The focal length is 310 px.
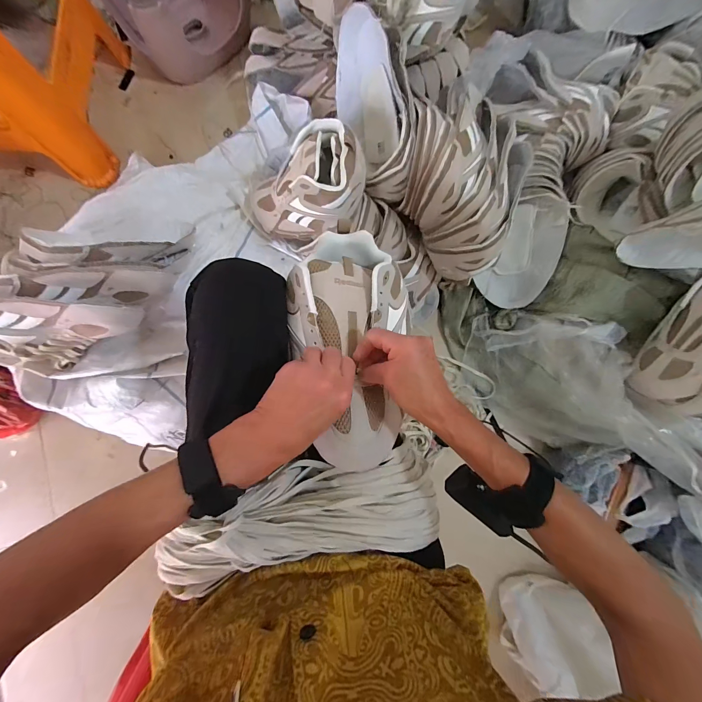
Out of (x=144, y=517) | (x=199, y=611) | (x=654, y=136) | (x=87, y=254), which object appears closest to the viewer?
(x=144, y=517)

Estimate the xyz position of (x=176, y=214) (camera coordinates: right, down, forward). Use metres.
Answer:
(-0.346, -0.271, 0.614)

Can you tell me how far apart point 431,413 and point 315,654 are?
19.7 cm

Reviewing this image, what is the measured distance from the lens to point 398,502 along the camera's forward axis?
0.330 meters

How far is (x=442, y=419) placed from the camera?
0.274 metres

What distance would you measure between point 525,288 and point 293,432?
0.653 meters

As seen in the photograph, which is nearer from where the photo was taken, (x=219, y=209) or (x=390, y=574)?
(x=390, y=574)

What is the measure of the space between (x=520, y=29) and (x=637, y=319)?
2.558 ft

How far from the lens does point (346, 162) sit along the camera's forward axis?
49.6 cm

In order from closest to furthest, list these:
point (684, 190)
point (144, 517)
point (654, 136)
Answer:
1. point (144, 517)
2. point (684, 190)
3. point (654, 136)

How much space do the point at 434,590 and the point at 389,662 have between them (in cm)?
9.3

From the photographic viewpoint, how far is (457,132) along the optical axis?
490 millimetres

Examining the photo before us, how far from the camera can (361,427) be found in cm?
31.8

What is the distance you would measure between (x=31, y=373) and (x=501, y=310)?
908 mm

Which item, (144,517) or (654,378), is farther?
(654,378)

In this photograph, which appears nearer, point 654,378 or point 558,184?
point 654,378

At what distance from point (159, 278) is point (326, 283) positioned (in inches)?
13.38

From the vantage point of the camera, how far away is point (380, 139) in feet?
1.921

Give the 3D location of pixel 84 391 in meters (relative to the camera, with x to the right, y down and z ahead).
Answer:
(-0.454, 0.070, 0.527)

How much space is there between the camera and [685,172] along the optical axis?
1.738ft

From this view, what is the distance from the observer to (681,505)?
59.5cm

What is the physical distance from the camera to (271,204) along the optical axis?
60.6 centimetres

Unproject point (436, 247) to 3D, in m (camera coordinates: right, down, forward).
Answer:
(0.160, -0.193, 0.578)
